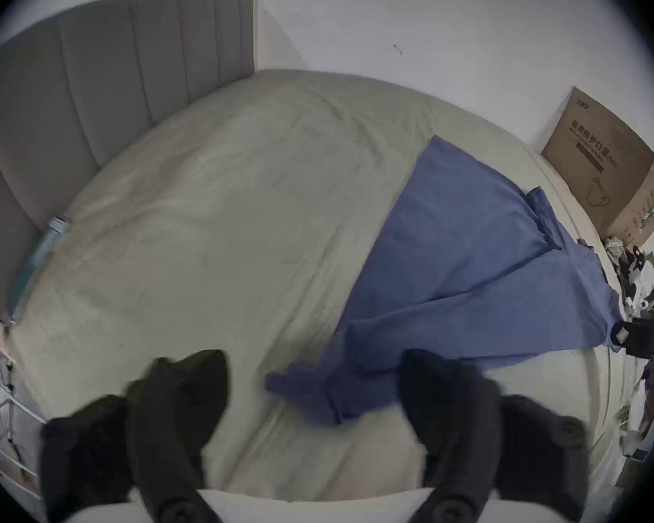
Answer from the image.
For this image, is the surface at column 465, row 140 less than 70 centimeters away from the camera?
Answer:
yes
For this image, is the surface at column 134, row 143 less than 20 centimeters away from the camera?
Answer:
no
For this image, is the surface at column 125, row 314 less than 30 centimeters away from the camera?
Answer:
yes
For this image, is the surface at column 465, row 157 less than 20 centimeters away from the camera?
Answer:
no
For this image, is the surface at column 349, row 302 less than 7.7 centimeters away from the camera?
Answer:
no
